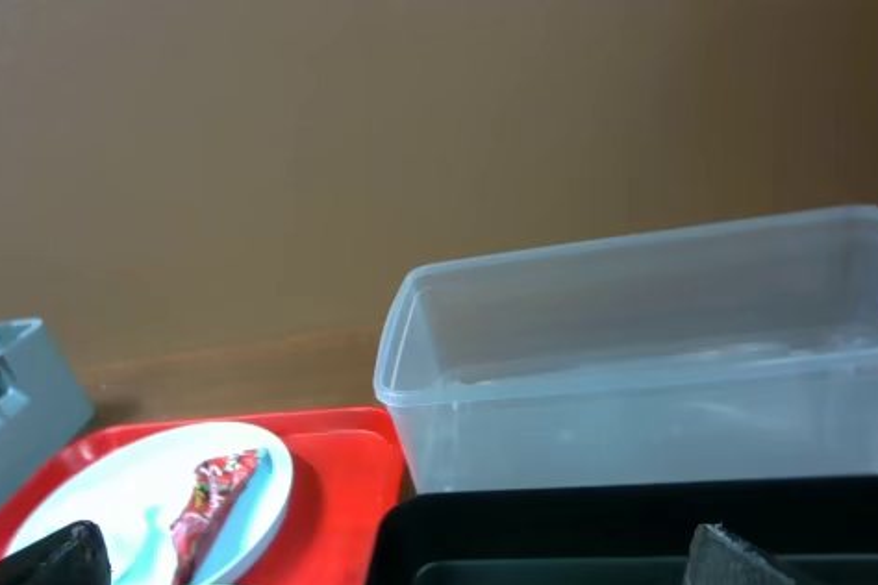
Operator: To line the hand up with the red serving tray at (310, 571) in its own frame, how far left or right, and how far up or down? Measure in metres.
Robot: left by 0.051 m / down by 0.196 m
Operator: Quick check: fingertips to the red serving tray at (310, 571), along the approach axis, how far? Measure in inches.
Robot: roughly 7.2 in
